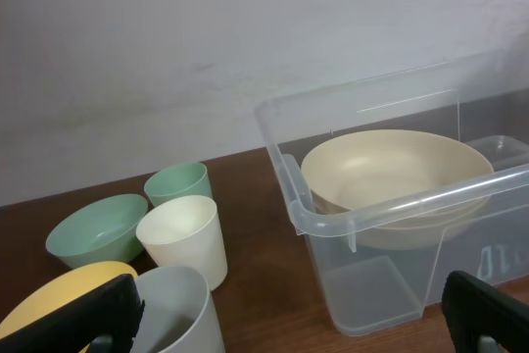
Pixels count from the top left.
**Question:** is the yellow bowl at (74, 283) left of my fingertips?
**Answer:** Yes.

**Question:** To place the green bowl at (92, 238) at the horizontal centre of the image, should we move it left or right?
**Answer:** Right.

